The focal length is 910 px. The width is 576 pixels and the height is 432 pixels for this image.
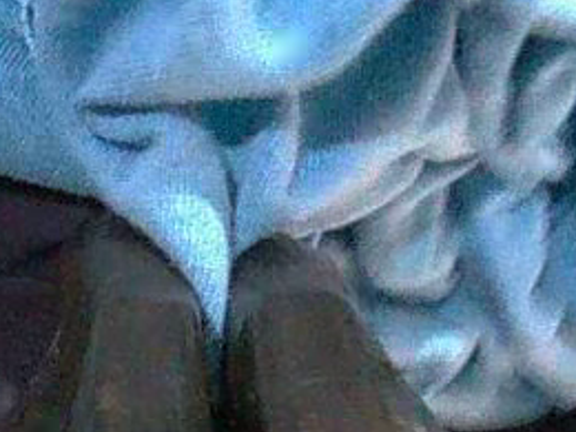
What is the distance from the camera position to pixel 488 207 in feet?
0.476

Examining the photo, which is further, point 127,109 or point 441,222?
point 441,222

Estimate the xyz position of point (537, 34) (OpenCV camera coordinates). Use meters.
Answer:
(0.031, -0.023, 0.117)

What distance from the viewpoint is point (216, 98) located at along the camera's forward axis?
86 millimetres

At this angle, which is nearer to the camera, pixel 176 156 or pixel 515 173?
pixel 176 156

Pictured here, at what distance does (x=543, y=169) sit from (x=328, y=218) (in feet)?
0.178

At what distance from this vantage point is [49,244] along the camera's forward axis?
13.2 centimetres

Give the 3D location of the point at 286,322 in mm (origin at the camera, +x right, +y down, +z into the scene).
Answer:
(0, 9, 75)

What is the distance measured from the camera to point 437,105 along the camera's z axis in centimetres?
10.8

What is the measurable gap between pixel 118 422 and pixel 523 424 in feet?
0.512

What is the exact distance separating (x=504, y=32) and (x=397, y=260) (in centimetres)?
4.4

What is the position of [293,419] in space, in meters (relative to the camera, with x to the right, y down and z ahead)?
(0.000, 0.015, 0.065)

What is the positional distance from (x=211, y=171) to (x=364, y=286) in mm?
62

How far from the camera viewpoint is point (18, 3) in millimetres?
116

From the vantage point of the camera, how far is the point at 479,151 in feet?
0.425

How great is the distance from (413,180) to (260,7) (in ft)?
0.160

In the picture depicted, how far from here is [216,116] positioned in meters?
0.090

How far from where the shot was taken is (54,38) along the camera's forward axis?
8.5cm

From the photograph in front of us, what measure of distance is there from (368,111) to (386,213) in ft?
0.108

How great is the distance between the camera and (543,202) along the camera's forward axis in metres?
0.149

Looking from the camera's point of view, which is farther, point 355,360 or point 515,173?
point 515,173
